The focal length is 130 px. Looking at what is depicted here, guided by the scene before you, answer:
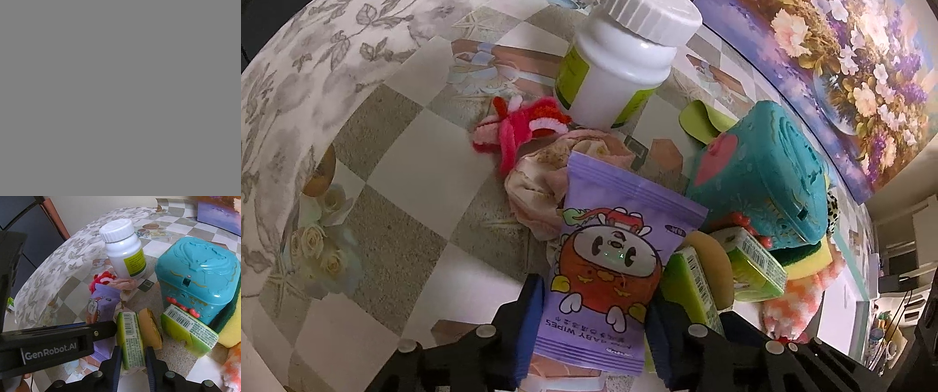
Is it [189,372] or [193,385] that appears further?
[189,372]

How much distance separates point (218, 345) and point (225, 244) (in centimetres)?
24.9

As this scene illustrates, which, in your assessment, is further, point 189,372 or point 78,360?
point 78,360

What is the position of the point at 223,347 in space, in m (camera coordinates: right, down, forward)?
(0.131, 0.063, 0.114)

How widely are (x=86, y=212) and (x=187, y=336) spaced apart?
41.00 inches

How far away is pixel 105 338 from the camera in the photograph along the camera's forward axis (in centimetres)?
12.6

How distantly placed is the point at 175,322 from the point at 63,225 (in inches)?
61.09

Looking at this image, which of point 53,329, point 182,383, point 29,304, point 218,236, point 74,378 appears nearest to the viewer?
point 182,383

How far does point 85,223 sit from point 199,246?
42.74 inches

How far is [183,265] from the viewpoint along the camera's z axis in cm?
10.4

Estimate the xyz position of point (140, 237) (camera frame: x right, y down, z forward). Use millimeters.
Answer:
(49, -154, 321)

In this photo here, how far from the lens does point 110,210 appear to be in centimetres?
67.1

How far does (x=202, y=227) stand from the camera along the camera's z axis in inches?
11.19

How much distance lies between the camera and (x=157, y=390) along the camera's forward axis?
0.189 feet

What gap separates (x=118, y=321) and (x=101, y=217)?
2.100ft

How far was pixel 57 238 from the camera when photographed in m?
1.20

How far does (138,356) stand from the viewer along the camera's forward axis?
0.11 metres

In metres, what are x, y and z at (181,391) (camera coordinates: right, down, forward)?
(0.033, 0.052, 0.049)

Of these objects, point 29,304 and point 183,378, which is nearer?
point 183,378

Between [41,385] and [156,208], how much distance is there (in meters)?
0.69

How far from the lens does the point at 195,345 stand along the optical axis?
0.10m

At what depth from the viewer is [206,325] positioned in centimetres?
11.5

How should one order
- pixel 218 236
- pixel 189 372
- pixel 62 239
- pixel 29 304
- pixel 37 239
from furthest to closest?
pixel 62 239 → pixel 37 239 → pixel 29 304 → pixel 218 236 → pixel 189 372
